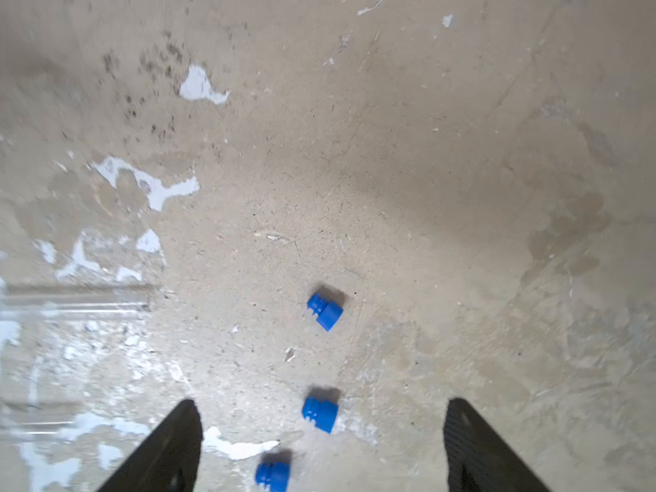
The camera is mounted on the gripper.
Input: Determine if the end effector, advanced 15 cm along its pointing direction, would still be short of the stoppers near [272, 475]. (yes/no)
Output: no
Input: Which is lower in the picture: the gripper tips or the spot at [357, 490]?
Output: the spot at [357, 490]
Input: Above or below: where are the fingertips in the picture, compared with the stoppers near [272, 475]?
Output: above
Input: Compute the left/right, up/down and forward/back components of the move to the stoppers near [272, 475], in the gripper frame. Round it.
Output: left by 3 cm, down by 13 cm, forward by 6 cm
